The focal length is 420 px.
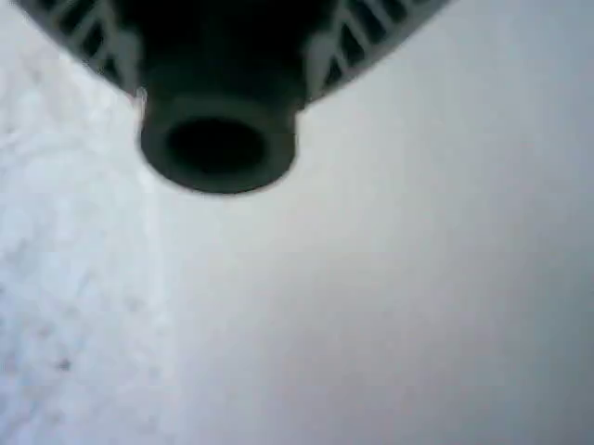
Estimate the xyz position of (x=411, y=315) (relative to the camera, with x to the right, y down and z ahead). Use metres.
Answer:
(0.053, 0.047, 0.213)

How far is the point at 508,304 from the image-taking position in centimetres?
20.7

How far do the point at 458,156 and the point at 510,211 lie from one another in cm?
3.6

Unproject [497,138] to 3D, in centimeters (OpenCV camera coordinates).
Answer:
(8.6, -3.8, 19.1)

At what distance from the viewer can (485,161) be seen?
19.4 centimetres

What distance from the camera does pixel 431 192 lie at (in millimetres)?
200

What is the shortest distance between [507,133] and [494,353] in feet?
0.357

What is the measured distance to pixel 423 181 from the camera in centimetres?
19.9

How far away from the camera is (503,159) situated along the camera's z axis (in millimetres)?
193

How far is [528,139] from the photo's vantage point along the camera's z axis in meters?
0.190

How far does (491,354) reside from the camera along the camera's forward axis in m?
0.213

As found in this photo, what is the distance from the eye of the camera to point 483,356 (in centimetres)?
21.3

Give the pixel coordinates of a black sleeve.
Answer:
(218, 140)
